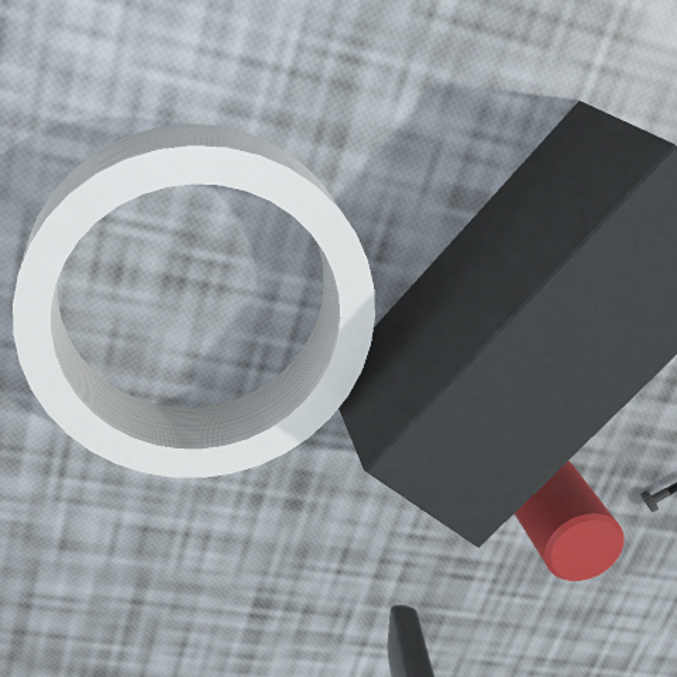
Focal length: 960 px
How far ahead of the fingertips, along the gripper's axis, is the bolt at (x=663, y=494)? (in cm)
15.1 centimeters
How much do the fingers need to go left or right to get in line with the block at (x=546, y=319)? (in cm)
right by 8.4 centimeters
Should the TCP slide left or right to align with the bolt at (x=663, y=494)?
right
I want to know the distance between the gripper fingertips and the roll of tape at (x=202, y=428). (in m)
0.138 meters
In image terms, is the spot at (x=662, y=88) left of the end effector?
no
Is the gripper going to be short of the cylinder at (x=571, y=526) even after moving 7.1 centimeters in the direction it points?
yes
